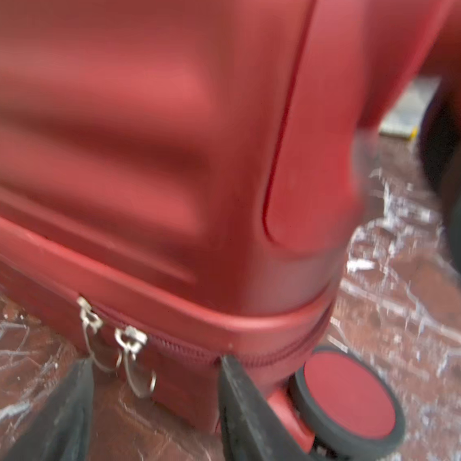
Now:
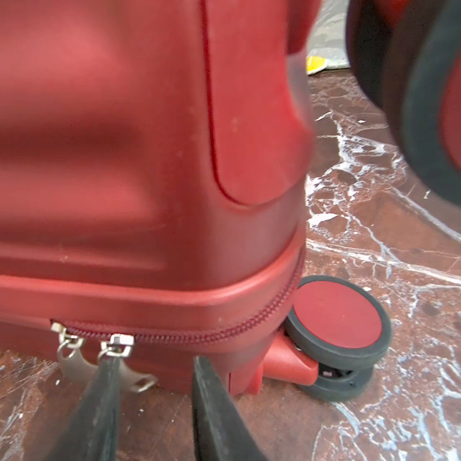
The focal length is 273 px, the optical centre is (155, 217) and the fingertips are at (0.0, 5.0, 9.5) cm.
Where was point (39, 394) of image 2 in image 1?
[74, 351]
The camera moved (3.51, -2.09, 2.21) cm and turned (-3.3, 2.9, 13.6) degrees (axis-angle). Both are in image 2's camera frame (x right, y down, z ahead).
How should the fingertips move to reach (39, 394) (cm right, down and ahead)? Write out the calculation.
Match in image 1: (74, 351)
Lens distortion: small
With the camera's turn undone = (74, 351) rotated by (3.3, -2.9, -13.6) degrees = (93, 350)
Disparity in x = 93 - 39 = 54 px
Pixels from centre = 93 - 155 = -62 px
Depth = (focal length * move right - pixels from centre * move ahead) / disparity = (273 * 3.51 - (-62) * 2.21) / 54 = (958.23 - (-137.02)) / 54 = 1095.25 / 54 = 20.3 cm
Right of the camera ≈ -8.7 cm
Down from the camera ≈ 12.3 cm
From the fingertips = (right, down, depth) - fingertips = (-8.7, 12.3, 20.3) - (0.0, 5.0, 9.5) = (-8.7, 7.3, 10.8) cm
Is that point where the fingertips would close? no
